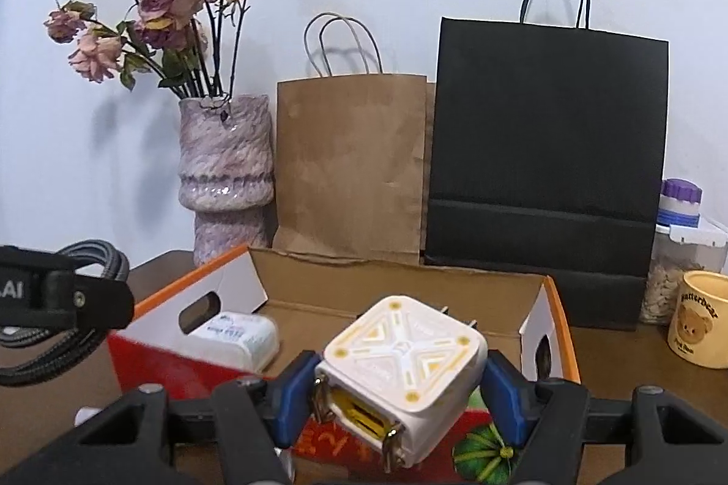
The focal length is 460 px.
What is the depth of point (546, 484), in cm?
5.8
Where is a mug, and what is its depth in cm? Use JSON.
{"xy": [713, 328], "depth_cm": 37.7}
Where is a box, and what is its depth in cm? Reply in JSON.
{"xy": [553, 301], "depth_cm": 37.4}
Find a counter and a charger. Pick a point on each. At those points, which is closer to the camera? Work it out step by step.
Counter: pixel (624, 367), depth ≈ 40.2 cm
Charger: pixel (407, 371), depth ≈ 12.0 cm
Compare the depths: 12.0 < 40.2
Answer: charger
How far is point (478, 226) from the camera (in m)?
0.490
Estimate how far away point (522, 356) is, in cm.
41.6
